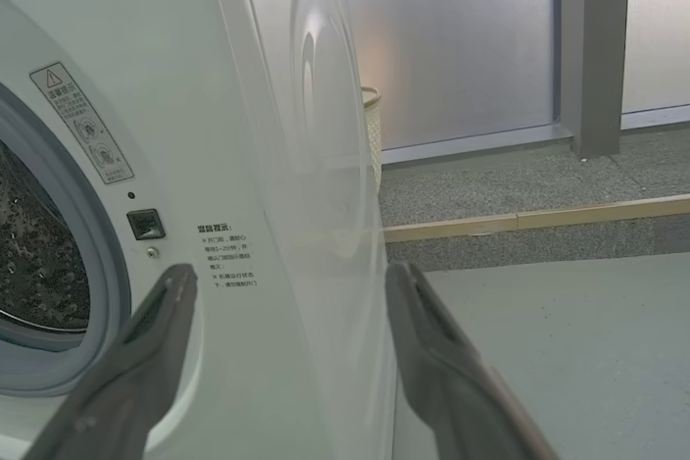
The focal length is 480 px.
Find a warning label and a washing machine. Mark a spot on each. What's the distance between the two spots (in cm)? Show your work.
Warning label: at (51, 77), depth ≈ 28.1 cm
Washing machine: at (12, 82), depth ≈ 29.0 cm
Gap in the image plane ≈ 2.8 cm
Depth gap = 29.0 − 28.1 = 0.9 cm
Total distance = √(gap in the image plane² + depth gap²) = √(2.8² + 0.9²) = 2.9 cm
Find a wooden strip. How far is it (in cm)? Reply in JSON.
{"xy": [504, 222], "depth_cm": 84.1}
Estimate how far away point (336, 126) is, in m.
0.448
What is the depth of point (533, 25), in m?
0.968
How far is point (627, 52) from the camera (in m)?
0.952
